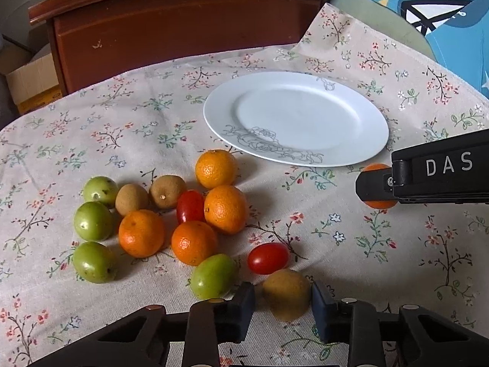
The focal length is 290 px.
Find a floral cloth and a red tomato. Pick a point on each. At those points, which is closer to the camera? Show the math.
Floral cloth: at (460, 262), depth ≈ 20.3 cm
Red tomato: at (268, 258), depth ≈ 17.4 cm
Compare the depths: 17.4 < 20.3
Answer: red tomato
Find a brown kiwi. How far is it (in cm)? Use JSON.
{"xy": [164, 191], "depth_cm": 19.3}
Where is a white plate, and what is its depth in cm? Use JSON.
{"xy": [283, 117], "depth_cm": 30.0}
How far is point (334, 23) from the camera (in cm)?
37.7
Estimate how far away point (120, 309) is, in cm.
15.1
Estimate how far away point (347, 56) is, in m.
0.406
